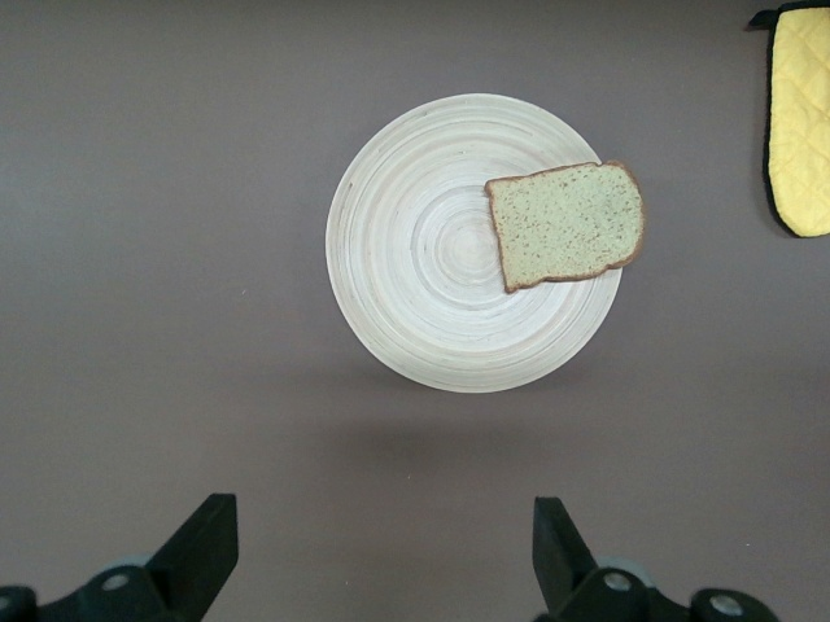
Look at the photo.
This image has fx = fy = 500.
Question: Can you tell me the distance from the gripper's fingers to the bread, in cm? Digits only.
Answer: 40.3

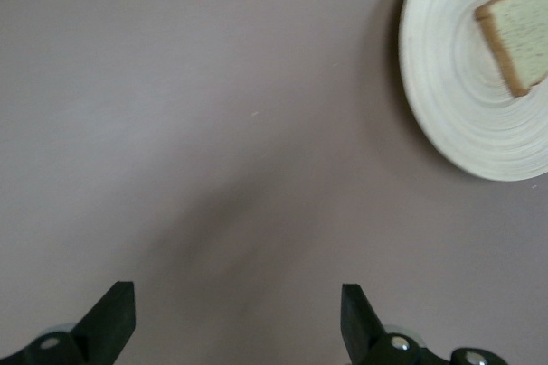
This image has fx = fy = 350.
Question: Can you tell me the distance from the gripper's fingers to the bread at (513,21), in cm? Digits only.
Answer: 44.2

